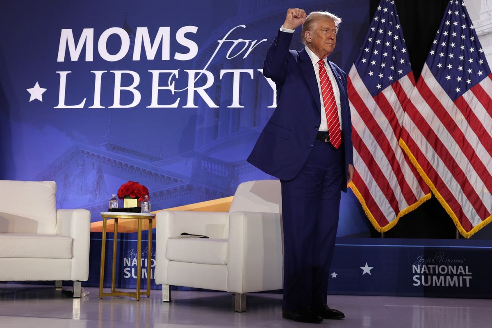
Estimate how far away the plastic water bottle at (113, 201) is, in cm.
404.7
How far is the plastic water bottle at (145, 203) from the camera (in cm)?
397.5
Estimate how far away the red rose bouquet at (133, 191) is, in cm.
388.9
